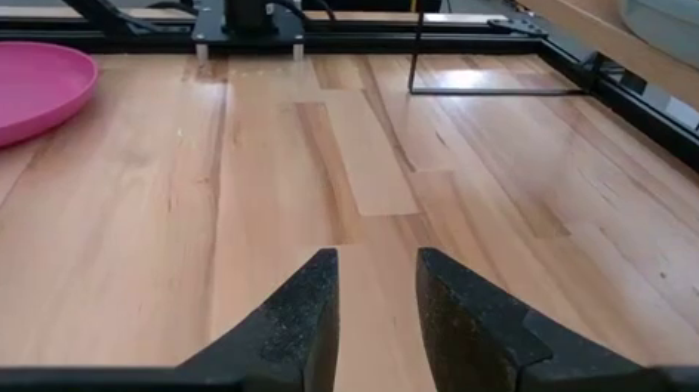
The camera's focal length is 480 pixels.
- For the log: distance between the bare tabletop at column 356, row 153 and pixel column 276, row 173?
- 6.9 cm
- Estimate depth: pixel column 276, row 173.
- 35.3 cm
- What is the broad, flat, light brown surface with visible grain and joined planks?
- A wooden tabletop.
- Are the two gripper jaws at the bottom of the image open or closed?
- The gripper jaws are open, with a gap between their tips.
- Need depth of pixel column 200, row 261 from the camera.
- 27.7 cm
- Give me the range from the camera to the bare tabletop at column 356, row 153.
- 38.4 cm
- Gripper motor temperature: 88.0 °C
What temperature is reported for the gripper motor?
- The reported gripper motor temperature is 88.0 °C.
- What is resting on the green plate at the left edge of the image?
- The plate is pink, not green.
